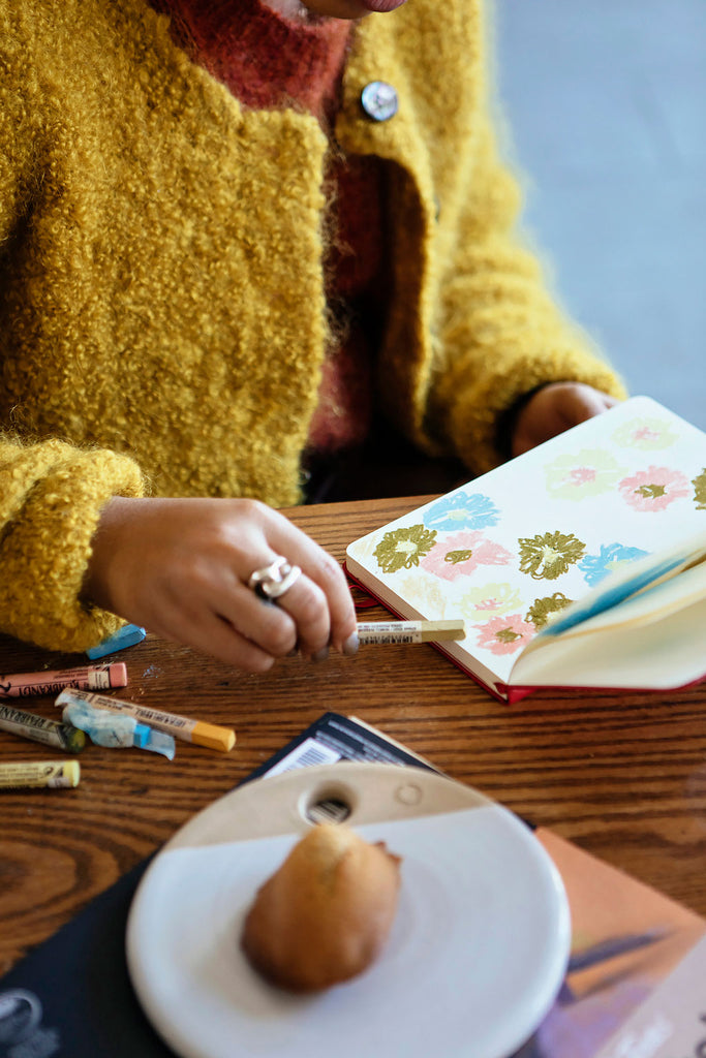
[request] what depth is the pastry on plate at
Answer in a sentence.
[reply] The camera sees the pastry on plate at a depth of 47.2cm.
[request] Camera-to-pixel (514, 761) range? Answer in a sentence.
[reply] From the viewpoint of this photo, pixel (514, 761) is 57.4cm away.
[request] Who's farther from the camera here, pixel (333, 907) or pixel (176, 665)? Answer in a sentence.
[reply] Between pixel (333, 907) and pixel (176, 665), the object deeper in the scene is pixel (176, 665).
[request] Distance of pixel (209, 712) from the lens? Answer in a sentence.
[reply] In this image, the depth of pixel (209, 712) is roughly 60.2cm.
[request] what's the real distance the pastry on plate at (321, 910) to pixel (209, 712)
Answer in a sentence.
[reply] As the crow flies, the pastry on plate at (321, 910) to pixel (209, 712) is 14.8cm.
